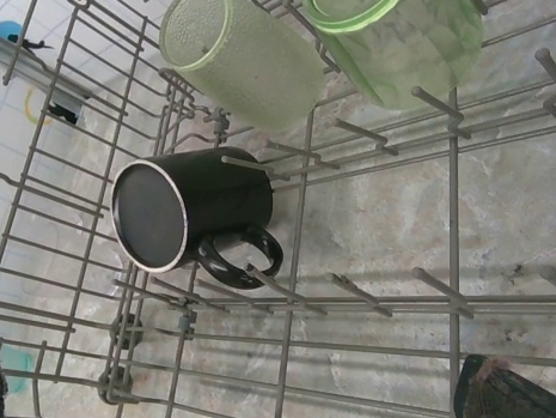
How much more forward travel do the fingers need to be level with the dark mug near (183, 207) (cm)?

About 20.3cm.

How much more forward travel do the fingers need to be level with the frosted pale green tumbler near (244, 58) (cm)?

About 24.6cm.

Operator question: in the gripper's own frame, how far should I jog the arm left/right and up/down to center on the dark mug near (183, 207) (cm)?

Left 2.7cm, down 5.7cm.

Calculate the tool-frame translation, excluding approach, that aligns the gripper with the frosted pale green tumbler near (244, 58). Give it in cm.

Right 1.2cm, up 2.9cm.

